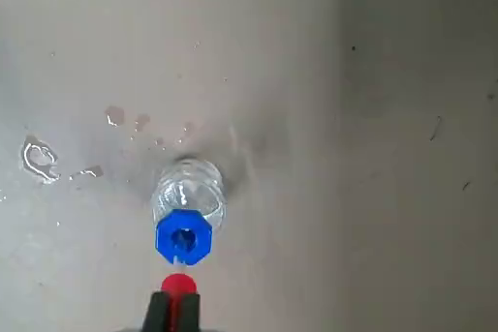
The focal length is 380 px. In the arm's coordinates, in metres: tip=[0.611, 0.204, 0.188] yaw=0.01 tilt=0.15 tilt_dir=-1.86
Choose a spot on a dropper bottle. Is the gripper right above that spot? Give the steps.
Dropper bottle: at (191, 187)
Going straight down, the gripper lands at: (183, 276)
Offset right in the picture: about -0.002 m
Offset up in the picture: about 0.018 m
Picture right, in the arm's axes = (cos(yaw), sin(yaw)) = (cos(0.01), sin(0.01)) = (1.000, 0.010)
Picture up, in the arm's axes = (-sin(yaw), cos(yaw)) = (-0.010, 1.000)
Move = offset right * picture right + offset up * picture up = -0.002 * (1.000, 0.010) + 0.018 * (-0.010, 1.000) = (-0.002, 0.018) m
New position = tip + move = (0.611, 0.204) + (-0.002, 0.018) = (0.609, 0.222) m
Distance to move = sqrt((-0.002)^2 + 0.018^2) = 0.018 m
Lined up (within 0.02 m)? 0.018 < 0.02, so yes
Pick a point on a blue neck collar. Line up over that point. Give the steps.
Blue neck collar: at (183, 237)
Going straight down, the gripper lands at: (183, 276)
Offset right in the picture: about -0.004 m
Offset up in the picture: about -0.004 m
Picture right, in the arm's axes = (cos(yaw), sin(yaw)) = (cos(0.01), sin(0.01)) = (1.000, 0.010)
Picture up, in the arm's axes = (-sin(yaw), cos(yaw)) = (-0.010, 1.000)
Move = offset right * picture right + offset up * picture up = -0.004 * (1.000, 0.010) + (-0.004) * (-0.010, 1.000) = (-0.004, -0.004) m
New position = tip + move = (0.611, 0.204) + (-0.004, -0.004) = (0.607, 0.200) m
Distance to move = sqrt((-0.004)^2 + (-0.004)^2) = 0.006 m
Lined up to begin with (within 0.02 m)? 0.006 < 0.02, so yes
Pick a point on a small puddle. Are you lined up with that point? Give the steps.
Small puddle: at (39, 160)
Going straight down, the gripper lands at: (183, 276)
Offset right in the picture: about -0.141 m
Offset up in the picture: about 0.026 m
Picture right, in the arm's axes = (cos(yaw), sin(yaw)) = (cos(0.01), sin(0.01)) = (1.000, 0.010)
Picture up, in the arm's axes = (-sin(yaw), cos(yaw)) = (-0.010, 1.000)
Move = offset right * picture right + offset up * picture up = -0.141 * (1.000, 0.010) + 0.026 * (-0.010, 1.000) = (-0.141, 0.025) m
New position = tip + move = (0.611, 0.204) + (-0.141, 0.025) = (0.470, 0.229) m
Distance to move = sqrt((-0.141)^2 + 0.025^2) = 0.143 m
Lined up (within 0.02 m)? 0.143 >= 0.02, so no
